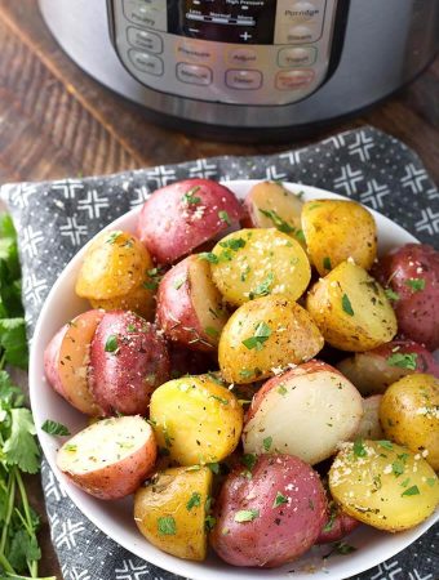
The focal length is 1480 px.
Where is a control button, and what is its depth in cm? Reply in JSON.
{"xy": [244, 79], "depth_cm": 78.7}
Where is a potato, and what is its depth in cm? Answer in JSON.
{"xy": [304, 414], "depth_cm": 63.4}
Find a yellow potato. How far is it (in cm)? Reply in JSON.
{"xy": [266, 339], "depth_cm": 63.8}
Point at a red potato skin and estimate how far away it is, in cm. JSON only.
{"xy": [271, 520], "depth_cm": 61.1}
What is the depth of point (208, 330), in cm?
66.4
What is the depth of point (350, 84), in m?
0.810
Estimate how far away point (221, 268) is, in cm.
66.4
